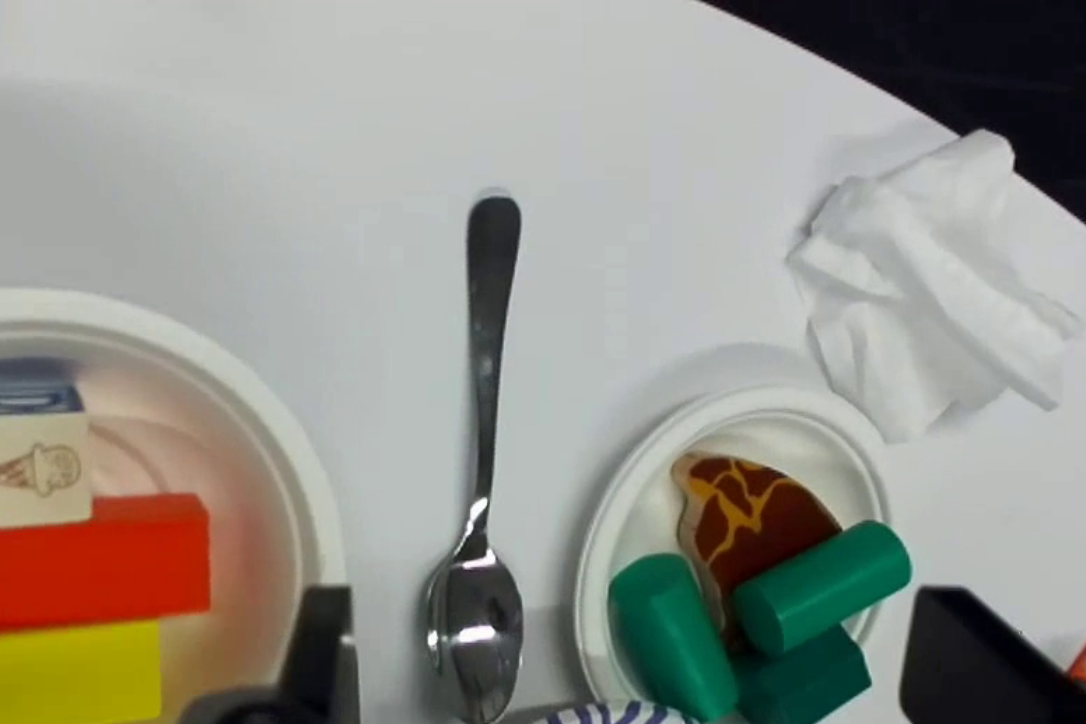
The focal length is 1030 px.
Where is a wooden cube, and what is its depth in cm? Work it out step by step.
Position in the image: (24, 418)
Opposite edges: (24, 384), (32, 525)
Size in pixels = √((32 − 24)² + (525 − 384)²) = 141 px
True size ≈ 3.7 cm
Distance from the camera = focal length × true size ÷ size in pixels = 1030 × 3.7 ÷ 141 = 27.0 cm
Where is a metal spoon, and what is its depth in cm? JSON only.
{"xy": [472, 593], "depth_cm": 34.9}
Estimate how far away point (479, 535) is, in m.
0.36
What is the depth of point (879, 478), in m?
0.41
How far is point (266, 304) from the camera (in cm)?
32.3
